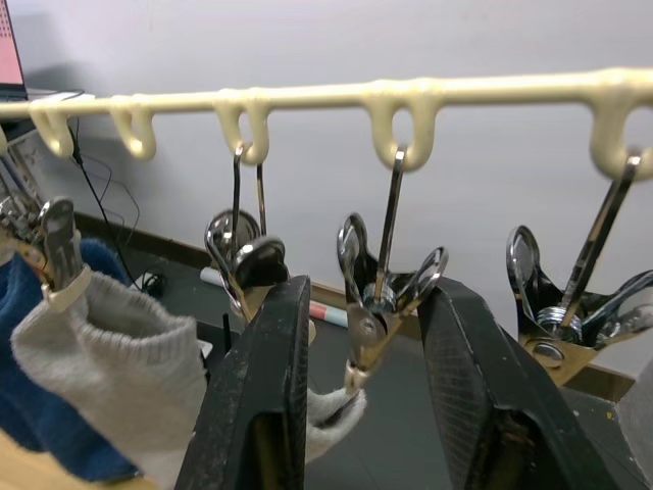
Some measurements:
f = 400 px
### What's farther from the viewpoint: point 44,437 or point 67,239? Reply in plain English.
The farther one is point 44,437.

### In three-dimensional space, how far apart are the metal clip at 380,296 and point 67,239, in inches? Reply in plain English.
About 5.5 inches, straight-line.

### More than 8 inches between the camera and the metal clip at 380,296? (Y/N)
N

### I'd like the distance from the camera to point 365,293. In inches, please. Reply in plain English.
Somewhere near 4.1 inches.

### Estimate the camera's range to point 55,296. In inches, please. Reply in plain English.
It's about 6.4 inches away.

